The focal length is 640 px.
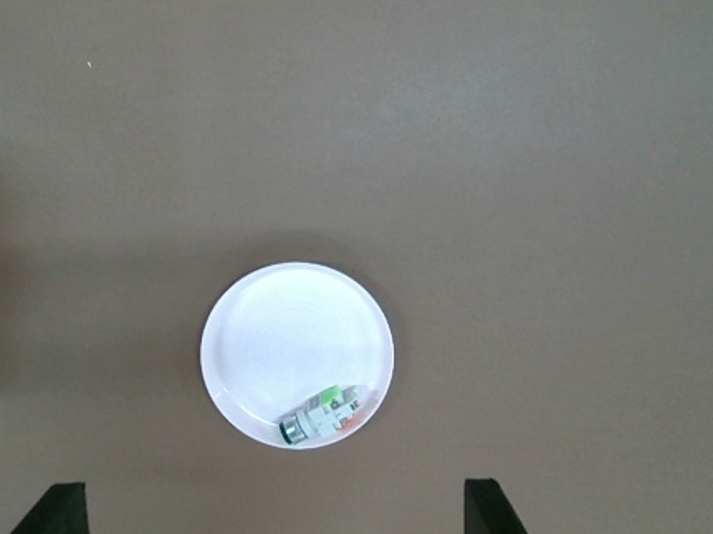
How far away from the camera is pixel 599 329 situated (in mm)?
638

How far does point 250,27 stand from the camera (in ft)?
1.891

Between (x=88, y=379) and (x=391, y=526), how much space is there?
34.1 centimetres

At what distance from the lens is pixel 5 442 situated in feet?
2.057

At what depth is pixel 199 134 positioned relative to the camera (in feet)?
1.934

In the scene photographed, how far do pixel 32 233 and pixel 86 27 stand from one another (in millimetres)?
201

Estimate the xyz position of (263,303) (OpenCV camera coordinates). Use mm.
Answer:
(-90, 35, 615)

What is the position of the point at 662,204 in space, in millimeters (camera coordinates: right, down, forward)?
(289, -60, 621)

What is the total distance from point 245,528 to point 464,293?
328mm

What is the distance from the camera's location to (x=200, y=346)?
0.603 meters

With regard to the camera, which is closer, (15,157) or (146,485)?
(15,157)

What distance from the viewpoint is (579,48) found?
23.38 inches

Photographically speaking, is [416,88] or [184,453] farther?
[184,453]

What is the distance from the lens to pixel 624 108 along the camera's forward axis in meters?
0.605

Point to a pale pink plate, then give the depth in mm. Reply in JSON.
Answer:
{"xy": [282, 326], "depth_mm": 620}

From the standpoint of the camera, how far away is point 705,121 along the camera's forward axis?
610 mm

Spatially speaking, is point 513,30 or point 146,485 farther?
point 146,485

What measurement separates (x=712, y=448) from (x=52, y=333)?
669 mm
